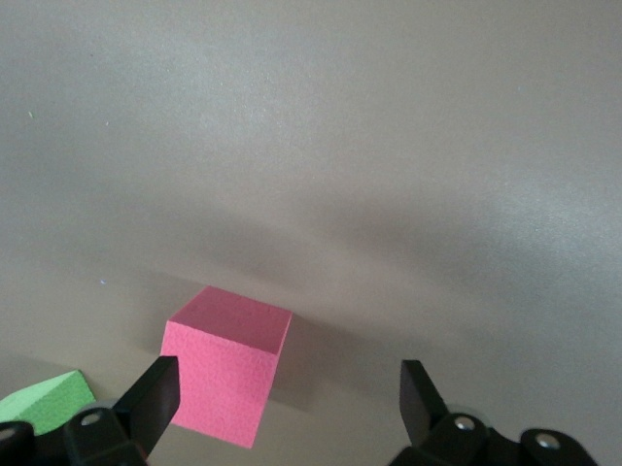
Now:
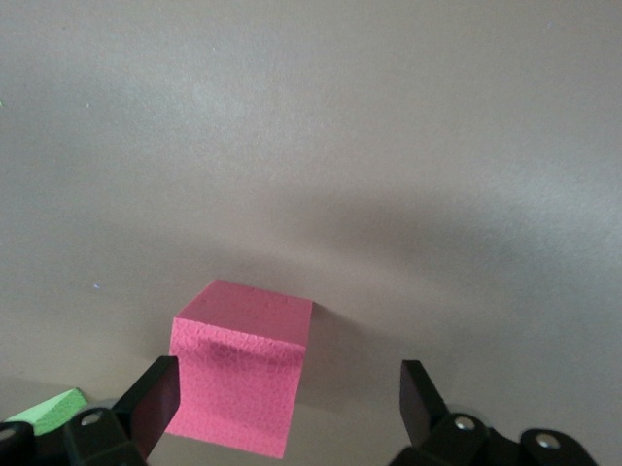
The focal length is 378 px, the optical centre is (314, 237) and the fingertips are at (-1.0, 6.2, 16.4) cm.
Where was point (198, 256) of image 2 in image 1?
[195, 263]
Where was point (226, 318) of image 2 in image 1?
[213, 325]
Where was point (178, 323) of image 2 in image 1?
[170, 326]
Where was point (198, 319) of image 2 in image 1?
[188, 324]
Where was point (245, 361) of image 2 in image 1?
[225, 363]
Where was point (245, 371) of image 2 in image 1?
[224, 371]
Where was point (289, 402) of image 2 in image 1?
[260, 401]
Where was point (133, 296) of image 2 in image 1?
[134, 294]
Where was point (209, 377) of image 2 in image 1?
[193, 373]
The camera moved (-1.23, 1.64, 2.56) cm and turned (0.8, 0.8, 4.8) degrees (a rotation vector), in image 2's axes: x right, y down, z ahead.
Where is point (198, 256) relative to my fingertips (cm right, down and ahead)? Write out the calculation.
Same point in image 1: (195, 263)
Lens distortion: small
Without the rotation = (195, 263) rotated by (-0.8, -0.8, -4.8) degrees = (192, 279)
Disparity in y = 279 - 256 = 23 px
Pixels from centre = 279 - 237 = 42 px
Depth = (focal length · move down - pixels from centre · move ahead) / disparity = (378 · 1.64 - 42 · 2.56) / 23 = (619.92 - 107.52) / 23 = 512.4 / 23 = 22.3 cm
Right of the camera = (x - centre x) · depth / focal length = (198 - 314) · 22.3 / 378 = -6.8 cm
Down from the camera = (y - centre y) · depth / focal length = (256 - 237) · 22.3 / 378 = 1.1 cm
From the fingertips = (right, down, depth) - fingertips = (-6.8, 1.1, 22.3) - (-1.0, 6.2, 16.4) = (-5.8, -5.1, 5.9) cm
If I closed now, would that point be between the fingertips? no
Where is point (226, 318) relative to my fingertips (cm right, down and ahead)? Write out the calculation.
Same point in image 1: (213, 325)
Lens distortion: small
Without the rotation = (213, 325) rotated by (-0.8, -0.8, -4.8) degrees = (215, 339)
Disparity in y = 339 - 318 = 21 px
Pixels from centre = 339 - 237 = 102 px
Depth = (focal length · move down - pixels from centre · move ahead) / disparity = (378 · 1.64 - 102 · 2.56) / 21 = (619.92 - 261.12) / 21 = 358.8 / 21 = 17.1 cm
Right of the camera = (x - centre x) · depth / focal length = (226 - 314) · 17.1 / 378 = -4.0 cm
Down from the camera = (y - centre y) · depth / focal length = (318 - 237) · 17.1 / 378 = 3.7 cm
From the fingertips = (right, down, depth) - fingertips = (-4.0, 3.7, 17.1) - (-1.0, 6.2, 16.4) = (-3.0, -2.5, 0.7) cm
If I closed now, would that point be between the fingertips? no
